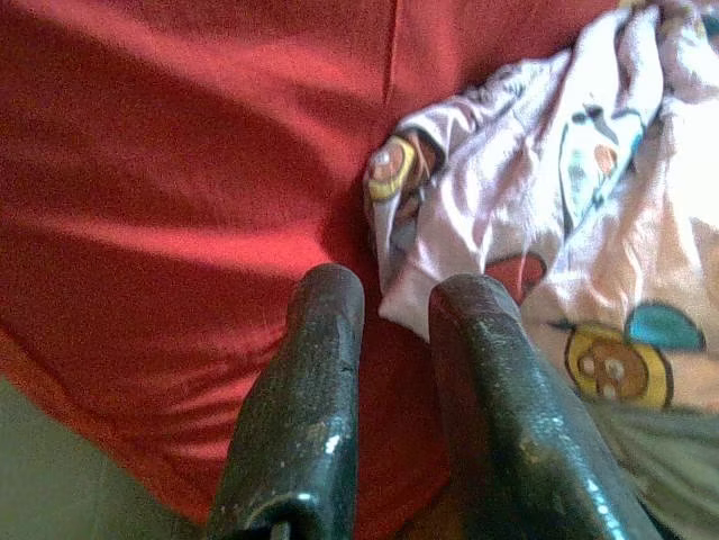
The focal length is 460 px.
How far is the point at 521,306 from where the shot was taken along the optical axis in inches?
14.89

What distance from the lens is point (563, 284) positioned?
1.167 ft

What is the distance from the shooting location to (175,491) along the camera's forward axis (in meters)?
0.40

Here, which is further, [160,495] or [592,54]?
[592,54]

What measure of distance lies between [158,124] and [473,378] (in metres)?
0.18

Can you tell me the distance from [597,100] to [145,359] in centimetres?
44.3

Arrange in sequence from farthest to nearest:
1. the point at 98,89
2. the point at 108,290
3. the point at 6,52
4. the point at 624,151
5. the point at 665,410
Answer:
the point at 624,151, the point at 665,410, the point at 108,290, the point at 98,89, the point at 6,52

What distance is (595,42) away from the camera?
1.686 feet

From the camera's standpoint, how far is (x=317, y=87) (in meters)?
0.25

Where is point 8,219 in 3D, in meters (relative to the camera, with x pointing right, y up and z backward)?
(-0.141, 0.021, -0.179)

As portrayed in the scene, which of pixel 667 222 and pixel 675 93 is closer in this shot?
pixel 667 222

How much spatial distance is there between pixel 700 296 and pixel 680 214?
0.222 ft

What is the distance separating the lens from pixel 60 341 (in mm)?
238

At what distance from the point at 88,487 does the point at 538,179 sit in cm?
54.0

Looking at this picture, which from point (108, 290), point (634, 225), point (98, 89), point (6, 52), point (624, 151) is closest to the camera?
point (6, 52)

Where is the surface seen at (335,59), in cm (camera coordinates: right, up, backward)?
(-1.4, 12.0, -25.3)

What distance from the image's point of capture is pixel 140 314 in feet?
0.83

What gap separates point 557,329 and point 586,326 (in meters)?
0.02

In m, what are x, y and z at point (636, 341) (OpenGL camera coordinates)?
(0.194, -0.049, -0.312)

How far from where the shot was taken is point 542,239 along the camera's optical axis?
35.7 cm

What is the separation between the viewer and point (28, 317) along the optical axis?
0.718 ft

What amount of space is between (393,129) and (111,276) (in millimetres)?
247
